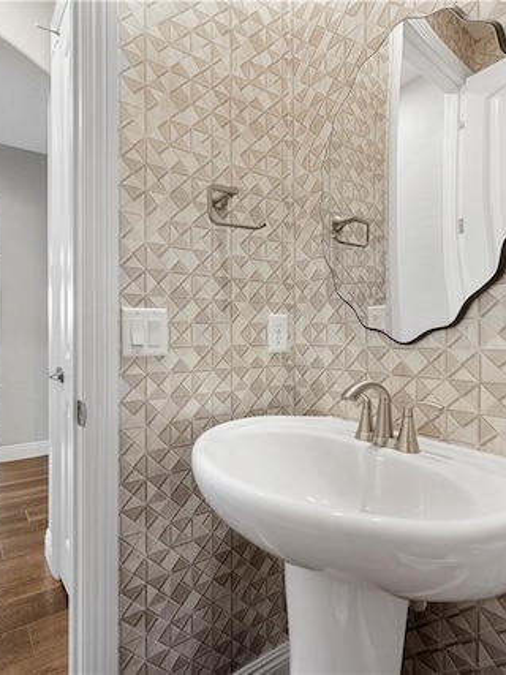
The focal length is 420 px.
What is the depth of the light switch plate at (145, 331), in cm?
102.0
